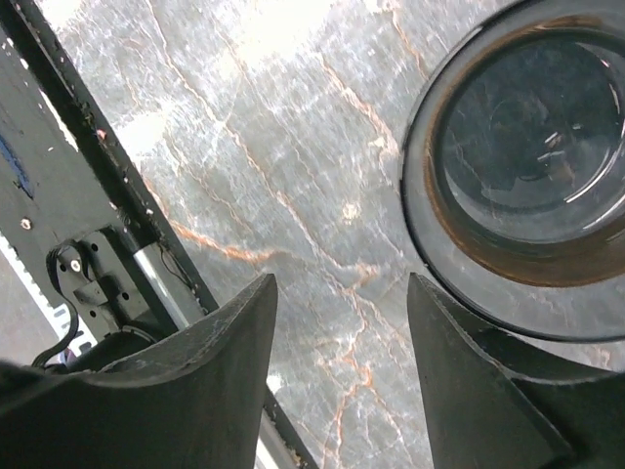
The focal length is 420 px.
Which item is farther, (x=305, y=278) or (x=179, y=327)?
(x=179, y=327)

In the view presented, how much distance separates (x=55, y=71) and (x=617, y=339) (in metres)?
0.38

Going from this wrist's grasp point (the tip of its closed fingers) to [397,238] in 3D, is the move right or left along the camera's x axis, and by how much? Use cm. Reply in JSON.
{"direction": "right", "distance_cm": 3.8}

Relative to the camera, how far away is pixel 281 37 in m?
0.22

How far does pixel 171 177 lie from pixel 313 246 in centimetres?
10.4

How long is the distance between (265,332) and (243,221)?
14.1cm

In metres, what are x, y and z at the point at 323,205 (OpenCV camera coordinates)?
(0.007, -0.016, 0.243)

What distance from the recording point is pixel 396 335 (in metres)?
0.25

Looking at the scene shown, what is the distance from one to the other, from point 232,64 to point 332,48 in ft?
0.19

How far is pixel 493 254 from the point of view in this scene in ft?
0.67

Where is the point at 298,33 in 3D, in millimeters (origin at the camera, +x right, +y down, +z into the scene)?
(-7, -104, 219)

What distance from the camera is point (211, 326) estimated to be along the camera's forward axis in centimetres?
10.0

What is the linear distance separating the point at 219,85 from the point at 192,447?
0.21 m

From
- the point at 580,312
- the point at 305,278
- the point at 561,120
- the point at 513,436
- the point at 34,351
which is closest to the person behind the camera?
the point at 513,436

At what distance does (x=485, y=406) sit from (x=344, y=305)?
190 mm

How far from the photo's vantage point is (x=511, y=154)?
197 millimetres

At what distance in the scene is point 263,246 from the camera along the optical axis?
0.27 metres

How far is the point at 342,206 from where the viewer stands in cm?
23.8

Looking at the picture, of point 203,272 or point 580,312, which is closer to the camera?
point 580,312

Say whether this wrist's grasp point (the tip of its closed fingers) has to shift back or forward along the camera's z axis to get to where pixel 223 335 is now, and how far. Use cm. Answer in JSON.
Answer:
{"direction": "back", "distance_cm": 5.5}

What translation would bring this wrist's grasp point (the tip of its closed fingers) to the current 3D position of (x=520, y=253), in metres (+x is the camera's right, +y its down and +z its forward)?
(0.093, -0.008, 0.052)

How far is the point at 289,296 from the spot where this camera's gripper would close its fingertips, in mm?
126

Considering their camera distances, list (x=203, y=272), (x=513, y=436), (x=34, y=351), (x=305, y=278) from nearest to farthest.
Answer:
(x=513, y=436), (x=305, y=278), (x=203, y=272), (x=34, y=351)

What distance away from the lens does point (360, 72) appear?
0.697ft

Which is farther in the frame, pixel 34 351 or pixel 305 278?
pixel 34 351

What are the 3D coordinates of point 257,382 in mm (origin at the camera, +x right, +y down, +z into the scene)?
(-15, 42, 120)

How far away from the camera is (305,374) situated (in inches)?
11.25
